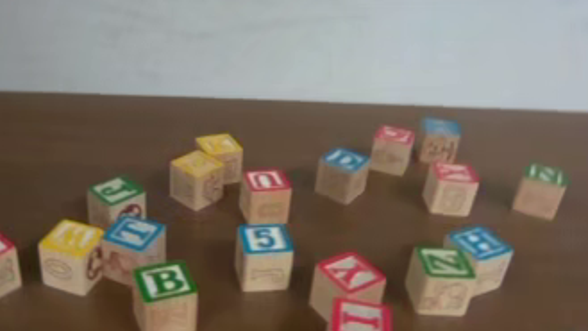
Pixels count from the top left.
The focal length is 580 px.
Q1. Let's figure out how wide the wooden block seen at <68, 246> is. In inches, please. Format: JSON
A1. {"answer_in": 1.5}

